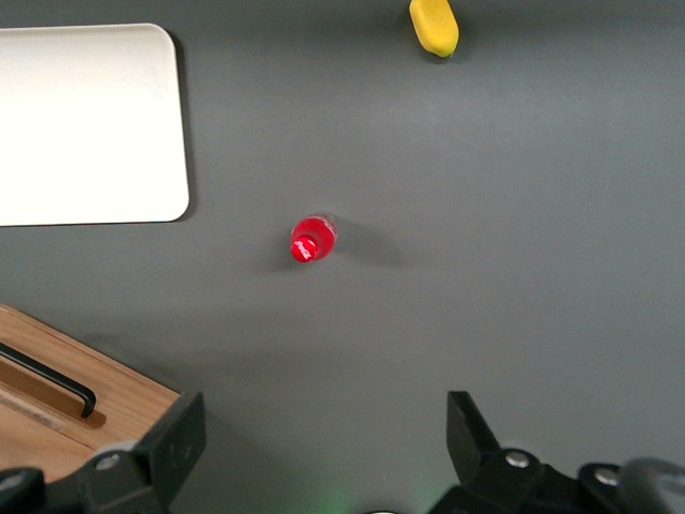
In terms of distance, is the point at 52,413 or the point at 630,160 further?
the point at 630,160

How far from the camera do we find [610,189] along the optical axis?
0.595 metres

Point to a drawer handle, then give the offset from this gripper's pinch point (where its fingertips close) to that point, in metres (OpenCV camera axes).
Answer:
(50, 376), offset (-0.368, 0.098, 0.365)

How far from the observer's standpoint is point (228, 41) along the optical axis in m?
0.567

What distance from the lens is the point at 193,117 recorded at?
0.586 metres

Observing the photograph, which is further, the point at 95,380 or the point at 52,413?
the point at 95,380

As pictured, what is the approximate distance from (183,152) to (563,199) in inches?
21.91

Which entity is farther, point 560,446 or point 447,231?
point 560,446

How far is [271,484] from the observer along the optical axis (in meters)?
0.690

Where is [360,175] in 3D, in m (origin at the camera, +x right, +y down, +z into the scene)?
(0.018, -0.119, 0.598)

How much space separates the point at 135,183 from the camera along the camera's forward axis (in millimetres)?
602

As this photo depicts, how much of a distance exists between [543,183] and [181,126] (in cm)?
52.8

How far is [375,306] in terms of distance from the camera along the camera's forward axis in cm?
63.2

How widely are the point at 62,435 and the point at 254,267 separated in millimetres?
313

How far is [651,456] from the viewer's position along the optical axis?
671 mm

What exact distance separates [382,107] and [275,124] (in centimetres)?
15.4

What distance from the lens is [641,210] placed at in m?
0.600

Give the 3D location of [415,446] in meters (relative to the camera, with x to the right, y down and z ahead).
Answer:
(0.112, 0.309, 0.673)
